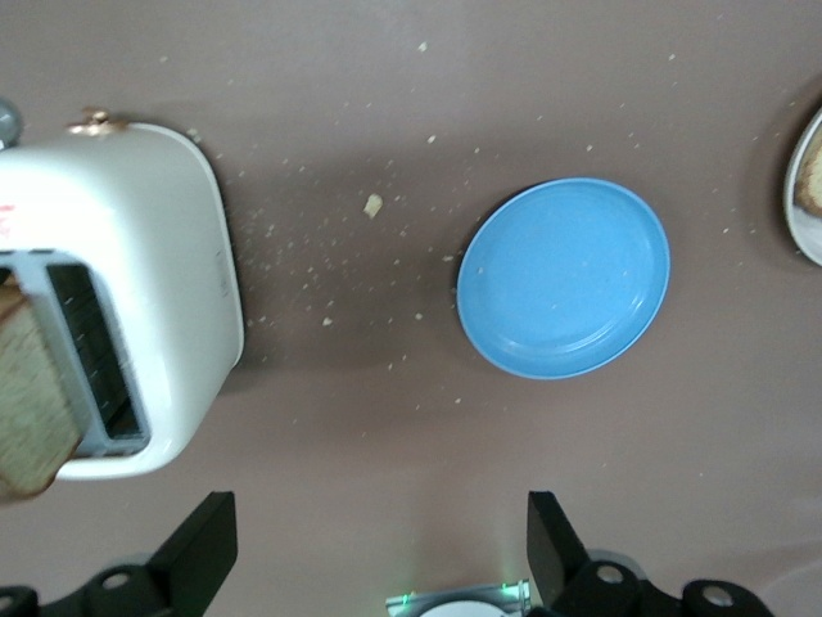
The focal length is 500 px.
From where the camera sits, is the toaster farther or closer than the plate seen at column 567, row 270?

closer

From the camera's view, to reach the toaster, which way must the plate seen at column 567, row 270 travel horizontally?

left

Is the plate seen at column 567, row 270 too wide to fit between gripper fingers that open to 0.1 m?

yes

